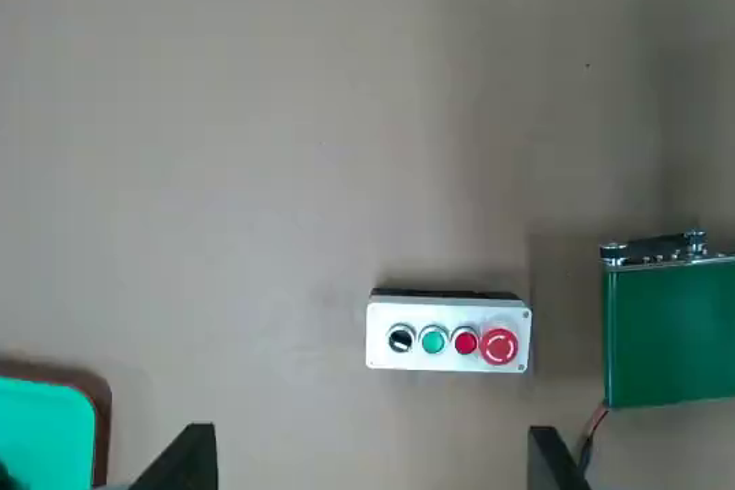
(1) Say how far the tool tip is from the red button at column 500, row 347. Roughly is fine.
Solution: Approximately 39 centimetres.
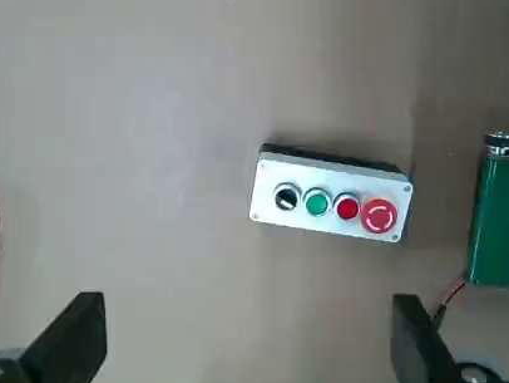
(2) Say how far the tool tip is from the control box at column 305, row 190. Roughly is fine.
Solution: Approximately 37 centimetres.
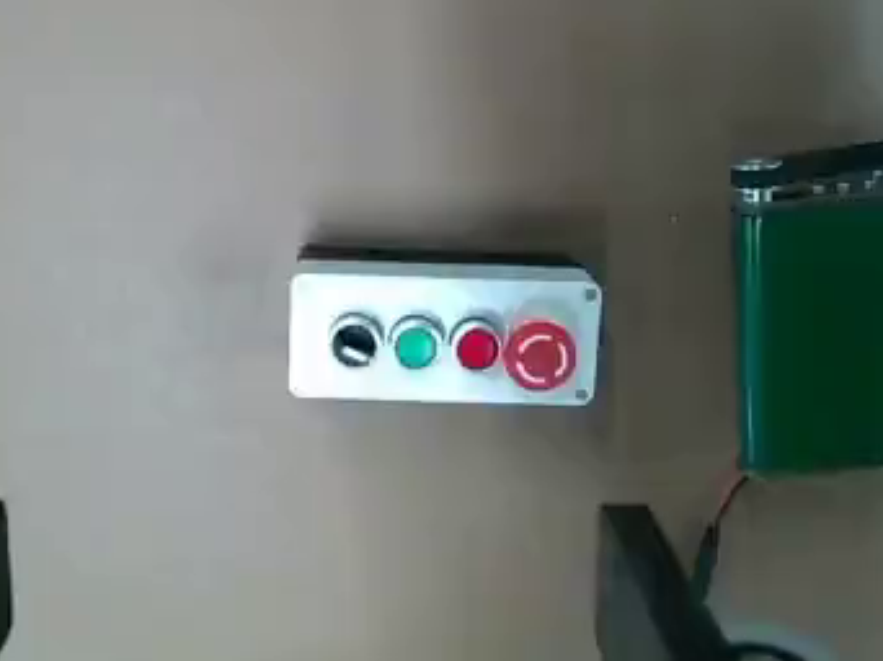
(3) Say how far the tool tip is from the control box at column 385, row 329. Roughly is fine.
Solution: Approximately 39 centimetres.
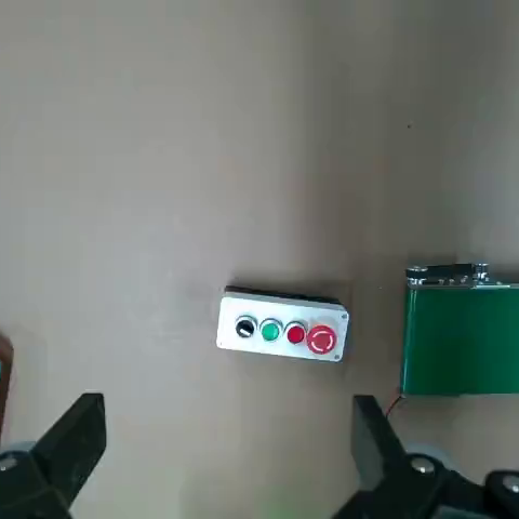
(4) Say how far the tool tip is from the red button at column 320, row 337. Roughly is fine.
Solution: Approximately 40 centimetres.
